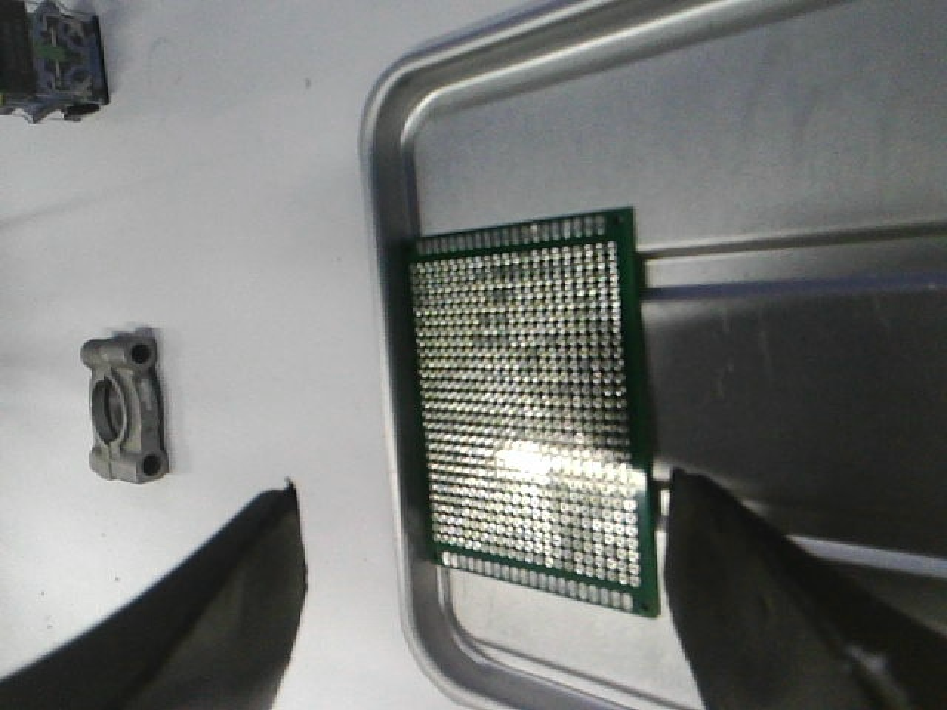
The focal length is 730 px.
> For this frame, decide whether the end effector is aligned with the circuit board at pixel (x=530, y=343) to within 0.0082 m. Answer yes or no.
no
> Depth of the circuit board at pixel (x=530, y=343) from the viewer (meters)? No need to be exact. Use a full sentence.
The circuit board at pixel (x=530, y=343) appears at a camera distance of 0.15 m.
